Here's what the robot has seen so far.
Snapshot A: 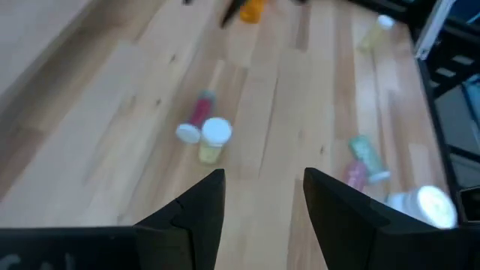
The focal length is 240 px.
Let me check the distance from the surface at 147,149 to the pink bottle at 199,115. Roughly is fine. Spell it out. Seven centimetres
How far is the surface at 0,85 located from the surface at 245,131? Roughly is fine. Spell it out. Twenty-four centimetres
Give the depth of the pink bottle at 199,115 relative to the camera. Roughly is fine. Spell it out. Twenty-eight centimetres
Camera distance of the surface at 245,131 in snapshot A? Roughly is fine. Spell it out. Thirty centimetres
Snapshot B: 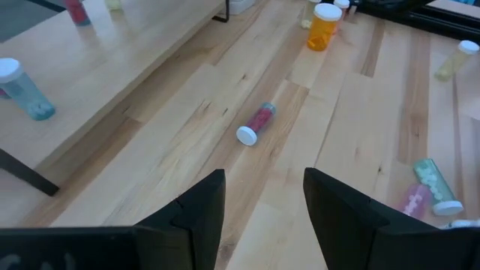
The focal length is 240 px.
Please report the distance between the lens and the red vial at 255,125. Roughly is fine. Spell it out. Thirty-one centimetres
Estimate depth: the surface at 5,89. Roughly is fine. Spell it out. Twenty-two centimetres
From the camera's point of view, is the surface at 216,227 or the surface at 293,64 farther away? The surface at 293,64
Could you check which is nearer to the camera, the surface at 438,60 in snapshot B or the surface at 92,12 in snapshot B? The surface at 92,12 in snapshot B
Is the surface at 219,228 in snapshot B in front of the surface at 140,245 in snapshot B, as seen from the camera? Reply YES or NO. NO
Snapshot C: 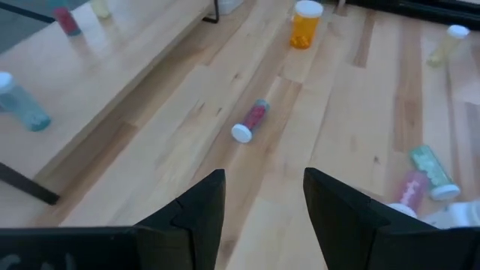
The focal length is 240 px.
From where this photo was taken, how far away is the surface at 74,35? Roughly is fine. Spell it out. Thirty-six centimetres
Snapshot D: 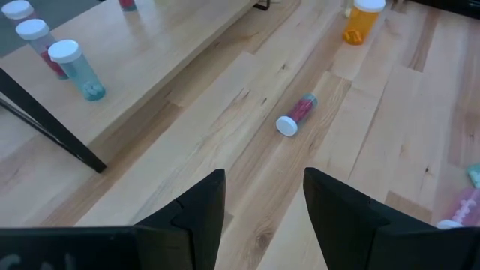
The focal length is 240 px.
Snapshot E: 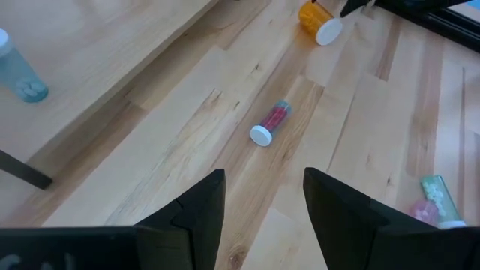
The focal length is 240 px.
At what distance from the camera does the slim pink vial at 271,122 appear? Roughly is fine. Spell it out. Twenty-nine centimetres
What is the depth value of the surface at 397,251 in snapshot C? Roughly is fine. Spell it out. Five centimetres
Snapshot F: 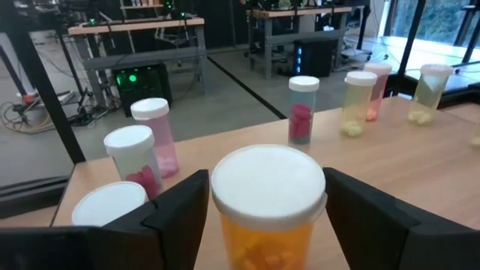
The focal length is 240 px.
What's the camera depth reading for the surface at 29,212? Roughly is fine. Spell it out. Twenty-three centimetres
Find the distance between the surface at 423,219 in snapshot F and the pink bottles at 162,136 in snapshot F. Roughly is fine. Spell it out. Sixteen centimetres
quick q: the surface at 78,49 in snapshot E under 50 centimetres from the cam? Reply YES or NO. YES
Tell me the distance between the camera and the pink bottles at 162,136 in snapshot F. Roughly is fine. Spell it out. Eighteen centimetres
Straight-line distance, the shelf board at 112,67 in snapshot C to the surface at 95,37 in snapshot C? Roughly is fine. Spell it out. Nine centimetres
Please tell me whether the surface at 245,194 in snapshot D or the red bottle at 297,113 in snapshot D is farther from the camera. The red bottle at 297,113 in snapshot D
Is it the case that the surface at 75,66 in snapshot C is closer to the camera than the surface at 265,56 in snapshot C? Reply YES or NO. YES
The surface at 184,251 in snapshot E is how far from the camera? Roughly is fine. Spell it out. Six centimetres
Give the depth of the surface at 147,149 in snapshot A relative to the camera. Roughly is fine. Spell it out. Twenty-six centimetres
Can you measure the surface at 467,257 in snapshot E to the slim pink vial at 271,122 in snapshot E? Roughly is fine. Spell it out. Twenty-six centimetres
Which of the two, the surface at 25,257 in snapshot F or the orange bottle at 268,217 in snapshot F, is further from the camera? The orange bottle at 268,217 in snapshot F
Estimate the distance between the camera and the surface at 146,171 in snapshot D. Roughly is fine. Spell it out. Twenty-eight centimetres
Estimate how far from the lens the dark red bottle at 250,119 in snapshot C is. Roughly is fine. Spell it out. Thirty-two centimetres
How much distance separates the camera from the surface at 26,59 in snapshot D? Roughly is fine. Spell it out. Thirty-one centimetres
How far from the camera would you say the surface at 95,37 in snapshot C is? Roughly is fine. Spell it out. Thirty-six centimetres
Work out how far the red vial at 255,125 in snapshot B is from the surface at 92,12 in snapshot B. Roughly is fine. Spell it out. Thirty-two centimetres
